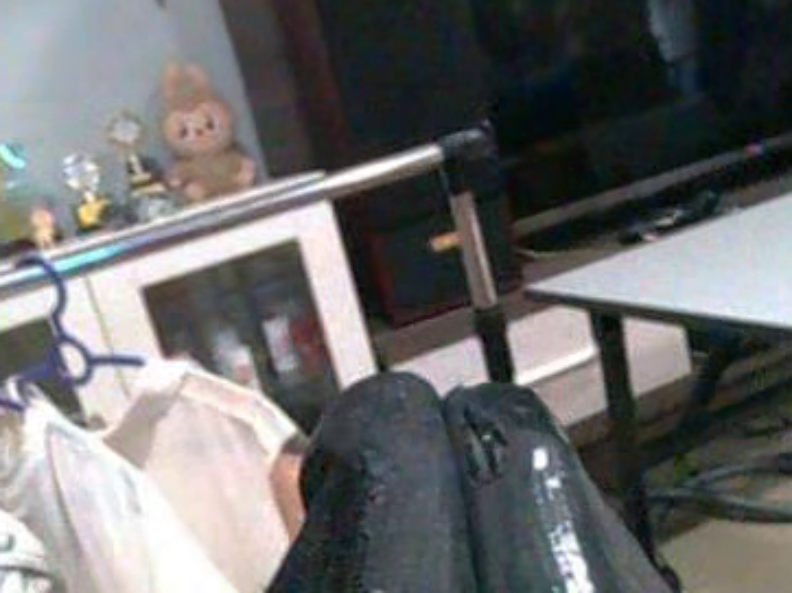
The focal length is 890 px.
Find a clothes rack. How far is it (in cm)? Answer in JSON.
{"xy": [469, 149], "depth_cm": 81.6}
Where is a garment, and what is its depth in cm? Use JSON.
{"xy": [200, 434], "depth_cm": 65.1}
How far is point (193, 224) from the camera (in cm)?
73.3
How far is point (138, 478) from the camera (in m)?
0.631
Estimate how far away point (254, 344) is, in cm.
131.4
